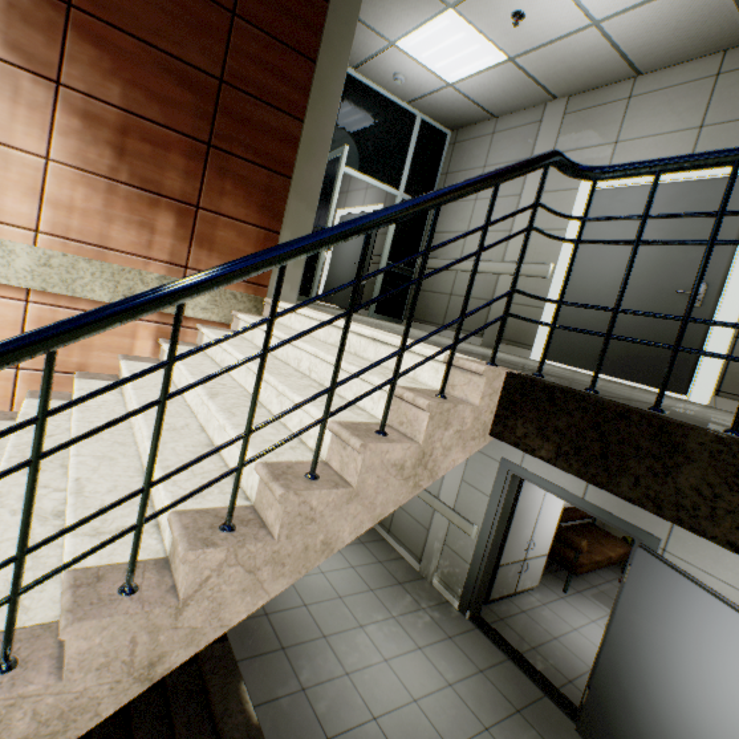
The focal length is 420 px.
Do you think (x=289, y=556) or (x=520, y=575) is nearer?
(x=289, y=556)

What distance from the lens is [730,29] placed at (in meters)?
3.77

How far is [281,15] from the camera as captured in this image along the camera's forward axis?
344cm

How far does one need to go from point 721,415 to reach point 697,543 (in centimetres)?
200

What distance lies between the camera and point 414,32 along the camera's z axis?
4770 mm

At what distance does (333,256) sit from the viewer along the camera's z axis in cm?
971

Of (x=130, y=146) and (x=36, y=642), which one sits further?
(x=130, y=146)

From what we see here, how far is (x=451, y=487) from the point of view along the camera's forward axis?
6.12 meters

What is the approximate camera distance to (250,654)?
4.31 m

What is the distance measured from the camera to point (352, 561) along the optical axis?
6281mm

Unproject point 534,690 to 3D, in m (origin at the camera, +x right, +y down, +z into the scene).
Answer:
(1.81, 3.53, 4.77)

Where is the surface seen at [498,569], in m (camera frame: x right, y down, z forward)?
(1.77, 2.76, 5.94)

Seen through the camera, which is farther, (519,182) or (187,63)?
(519,182)

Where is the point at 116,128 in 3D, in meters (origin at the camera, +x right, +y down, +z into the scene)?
(-1.85, -1.76, 3.04)

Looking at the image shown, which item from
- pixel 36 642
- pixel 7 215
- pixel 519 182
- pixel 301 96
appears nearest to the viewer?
pixel 36 642

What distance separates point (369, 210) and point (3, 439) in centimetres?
745

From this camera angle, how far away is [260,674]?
413 centimetres

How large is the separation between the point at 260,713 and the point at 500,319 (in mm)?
4028

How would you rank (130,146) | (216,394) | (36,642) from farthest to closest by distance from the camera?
1. (130,146)
2. (216,394)
3. (36,642)

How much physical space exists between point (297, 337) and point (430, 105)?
250 inches

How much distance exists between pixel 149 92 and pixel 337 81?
1620 millimetres

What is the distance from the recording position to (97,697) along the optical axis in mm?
1224

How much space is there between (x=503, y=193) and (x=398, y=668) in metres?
6.06
